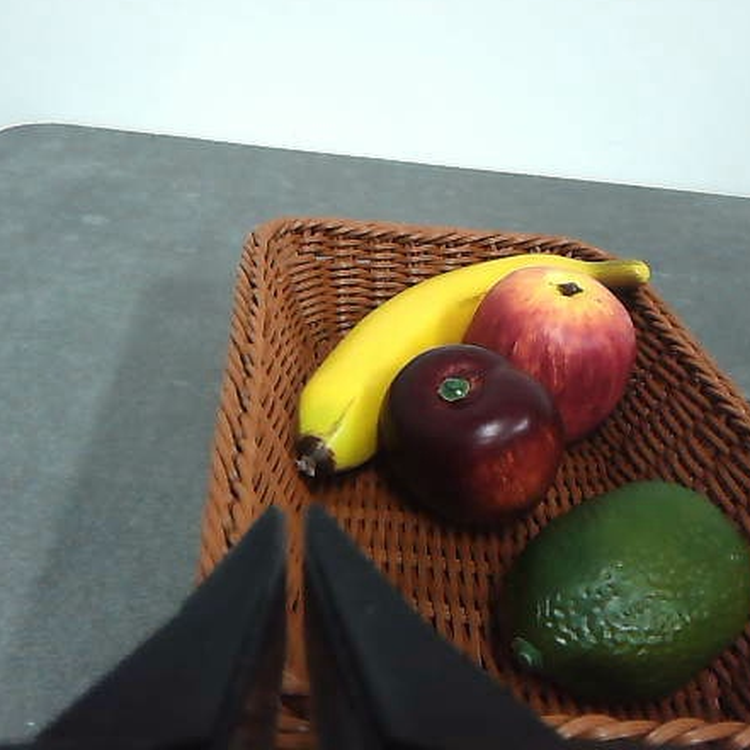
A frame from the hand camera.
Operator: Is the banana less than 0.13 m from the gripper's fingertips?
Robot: No
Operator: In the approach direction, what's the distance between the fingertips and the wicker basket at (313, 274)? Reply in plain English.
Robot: The approach depth from the fingertips to the wicker basket is about 0.285 m.
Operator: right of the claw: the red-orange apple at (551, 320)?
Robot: Yes
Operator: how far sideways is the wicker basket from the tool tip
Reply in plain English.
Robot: The lateral move that lines the hand up with the wicker basket is 0.009 m to the right.
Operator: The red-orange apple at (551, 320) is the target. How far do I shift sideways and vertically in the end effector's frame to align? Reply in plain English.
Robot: To line the gripper up with the red-orange apple at (551, 320) in its own frame, it should move 0.103 m to the right and 0.030 m down.
